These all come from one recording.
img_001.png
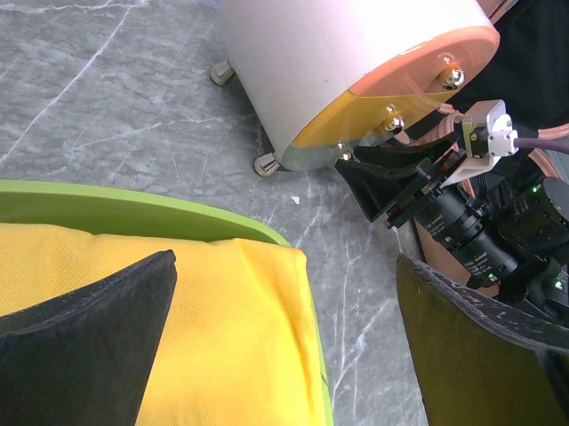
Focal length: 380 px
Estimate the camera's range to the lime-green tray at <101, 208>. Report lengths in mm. 258
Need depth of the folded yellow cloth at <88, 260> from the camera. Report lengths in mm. 227
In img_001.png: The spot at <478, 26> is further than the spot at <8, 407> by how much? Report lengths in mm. 244
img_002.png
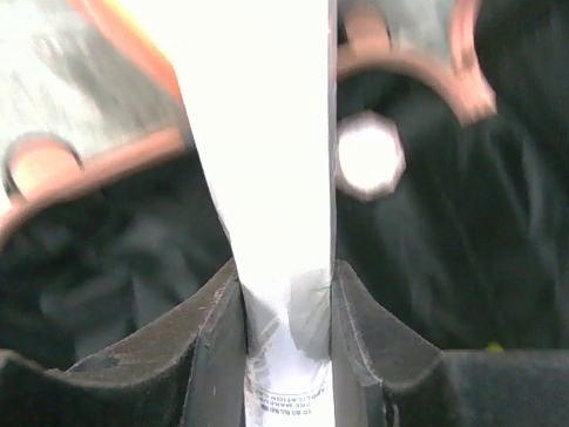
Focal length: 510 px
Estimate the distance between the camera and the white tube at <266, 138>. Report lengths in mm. 108
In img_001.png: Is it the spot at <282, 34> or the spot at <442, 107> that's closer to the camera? spot at <282, 34>
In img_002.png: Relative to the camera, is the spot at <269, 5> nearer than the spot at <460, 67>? Yes.
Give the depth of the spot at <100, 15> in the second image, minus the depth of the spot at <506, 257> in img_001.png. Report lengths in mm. -99
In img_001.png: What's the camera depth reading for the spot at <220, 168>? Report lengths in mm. 422
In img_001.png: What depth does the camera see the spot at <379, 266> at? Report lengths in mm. 508
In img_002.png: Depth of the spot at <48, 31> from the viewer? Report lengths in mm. 445
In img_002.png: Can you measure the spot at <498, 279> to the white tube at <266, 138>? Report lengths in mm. 398
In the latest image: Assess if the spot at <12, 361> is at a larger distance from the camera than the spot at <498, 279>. No.
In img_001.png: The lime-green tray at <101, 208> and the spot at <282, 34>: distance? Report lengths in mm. 213
